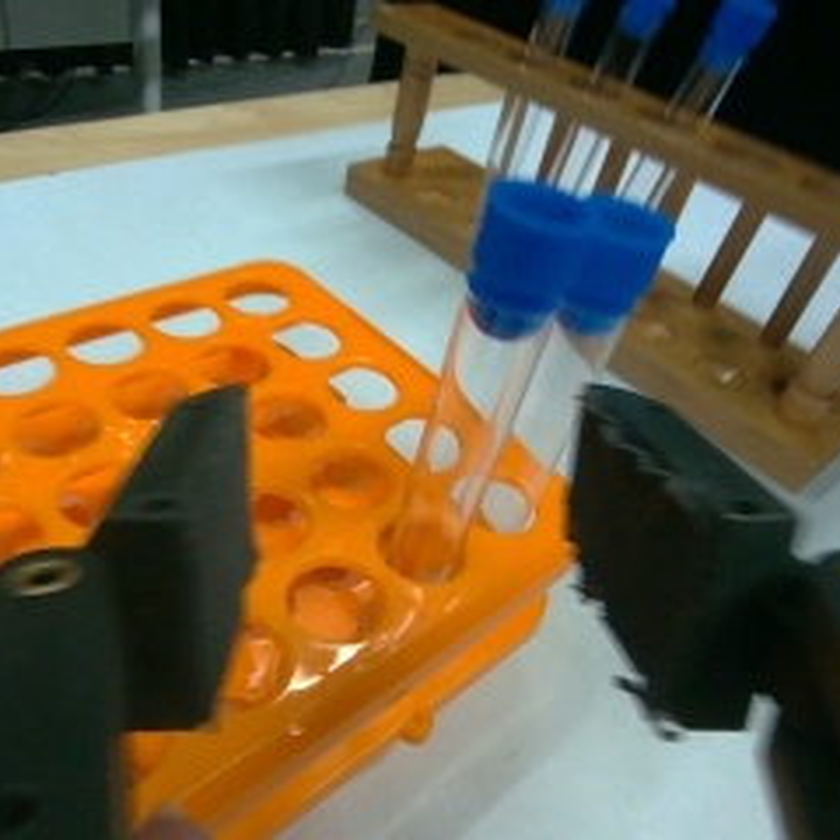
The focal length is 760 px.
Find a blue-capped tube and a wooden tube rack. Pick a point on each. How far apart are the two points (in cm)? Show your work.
Blue-capped tube: at (530, 236), depth ≈ 10.2 cm
Wooden tube rack: at (771, 397), depth ≈ 26.9 cm
Gap across the image ≈ 12.8 cm
Depth gap = 26.9 − 10.2 = 16.7 cm
Total distance = √(gap across the image² + depth gap²) = √(12.8² + 16.7²) = 21.0 cm
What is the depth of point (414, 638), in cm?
13.6
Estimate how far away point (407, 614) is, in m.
0.139
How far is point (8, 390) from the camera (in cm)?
18.4
